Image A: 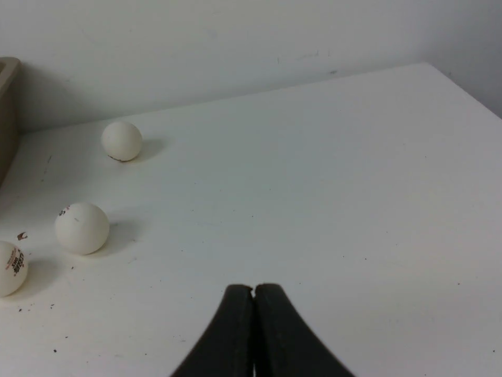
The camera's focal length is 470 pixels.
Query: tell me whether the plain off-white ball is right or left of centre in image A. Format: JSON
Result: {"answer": "left"}
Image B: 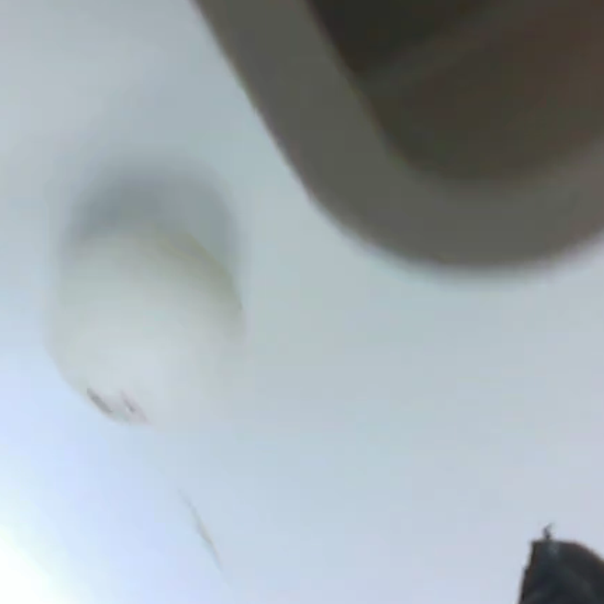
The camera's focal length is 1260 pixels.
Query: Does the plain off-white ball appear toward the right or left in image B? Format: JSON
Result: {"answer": "left"}
